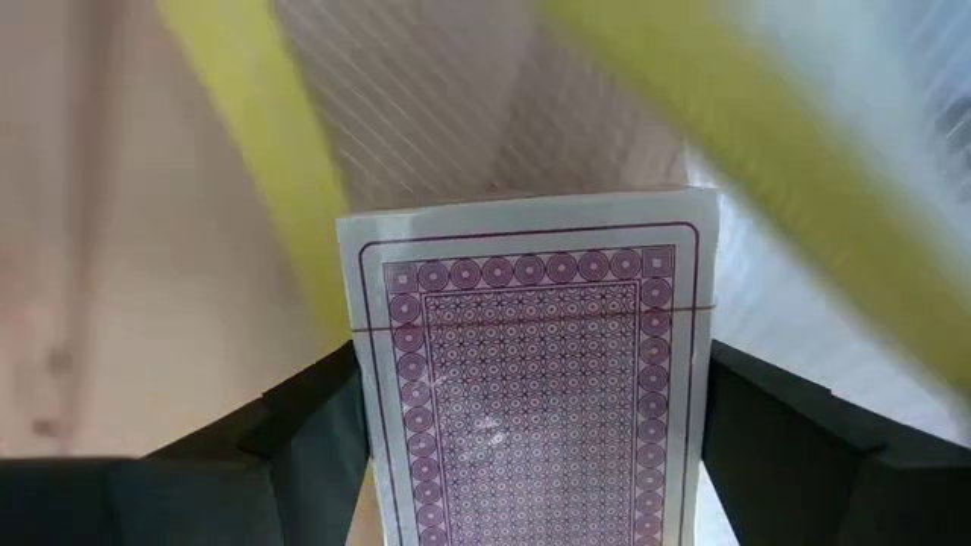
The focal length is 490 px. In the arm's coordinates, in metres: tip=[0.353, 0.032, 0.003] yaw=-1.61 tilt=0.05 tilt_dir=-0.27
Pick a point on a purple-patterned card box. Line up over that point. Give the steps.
Purple-patterned card box: pixel (530, 396)
Spot straight below the gripper: (532, 357)
Gap right in the picture: about -0.003 m
Gap up in the picture: about 0.005 m (measured parallel to the ground, though from here the point appears below the landing spot)
Picture right, in the arm's axes = (cos(yaw), sin(yaw)) = (cos(-1.61), sin(-1.61)) = (-0.039, -0.999)
Picture up, in the arm's axes = (-sin(yaw), cos(yaw)) = (0.999, -0.039)
Move = gap right * picture right + gap up * picture up = -0.003 * (-0.039, -0.999) + 0.005 * (0.999, -0.039) = (0.005, 0.003) m
Target = tip + move = (0.353, 0.032) + (0.005, 0.003) = (0.358, 0.035) m
Distance to move = sqrt(0.005^2 + 0.003^2) = 0.006 m
Lined up before the move (within 0.02 m)? 0.006 < 0.02, so yes
